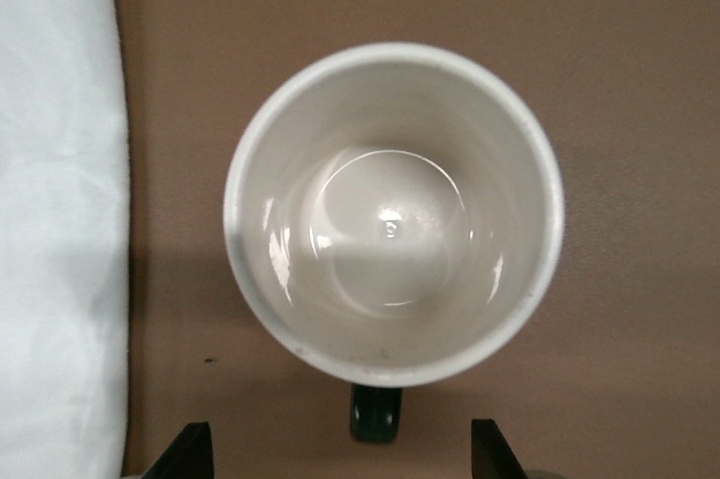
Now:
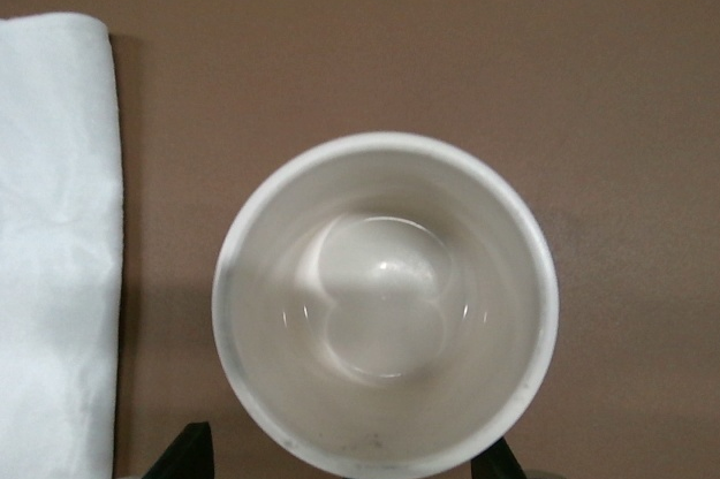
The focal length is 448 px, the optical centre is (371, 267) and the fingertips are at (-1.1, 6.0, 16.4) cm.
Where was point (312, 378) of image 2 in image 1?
[320, 306]
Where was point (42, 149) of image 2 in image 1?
[43, 80]
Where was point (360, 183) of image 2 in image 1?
[367, 106]
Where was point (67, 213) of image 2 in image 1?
[72, 146]
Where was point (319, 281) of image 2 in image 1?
[326, 217]
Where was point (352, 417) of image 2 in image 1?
[360, 338]
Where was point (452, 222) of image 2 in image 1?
[459, 152]
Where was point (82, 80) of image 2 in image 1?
[81, 6]
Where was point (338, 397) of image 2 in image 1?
[345, 323]
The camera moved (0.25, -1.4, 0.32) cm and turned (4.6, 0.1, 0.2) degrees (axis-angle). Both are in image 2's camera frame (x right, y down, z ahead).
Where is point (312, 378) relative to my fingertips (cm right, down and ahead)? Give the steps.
Match in image 1: (320, 306)
Lens distortion: small
Corrected for the turn = (320, 306) rotated by (-4.6, -0.1, -0.2) degrees = (319, 343)
Shift in y = 343 - 378 = -35 px
Pixels from centre = 343 - 267 = 76 px
Depth = (focal length · move down - pixels from centre · move ahead) / shift = (448 · (-1.4) - 76 · 0.32) / (-35) = (-627.2 - 24.32) / (-35) = -651.52 / (-35) = 18.6 cm
Right of the camera = (x - centre x) · depth / focal length = (312 - 371) · 18.6 / 448 = -2.4 cm
Down from the camera = (y - centre y) · depth / focal length = (378 - 267) · 18.6 / 448 = 4.6 cm
From the fingertips = (right, down, depth) - fingertips = (-2.4, 4.6, 18.6) - (-1.1, 6.0, 16.4) = (-1.3, -1.4, 2.2) cm
Between the fingers? no
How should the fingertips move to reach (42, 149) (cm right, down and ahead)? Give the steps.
Match in image 1: (43, 80)
Lens distortion: small
Corrected for the turn = (43, 80) rotated by (-4.6, -0.1, -0.2) degrees = (51, 122)
Shift in y = 122 - 149 = -27 px
Pixels from centre = 122 - 267 = -145 px
Depth = (focal length · move down - pixels from centre · move ahead) / shift = (448 · (-1.4) - (-145) · 0.32) / (-27) = (-627.2 - (-46.4)) / (-27) = -580.8 / (-27) = 21.5 cm
Right of the camera ≈ -16.0 cm
Down from the camera ≈ -5.8 cm
From the fingertips = (right, down, depth) - fingertips = (-16.0, -5.8, 21.5) - (-1.1, 6.0, 16.4) = (-14.9, -11.8, 5.1) cm
Between the fingers? no
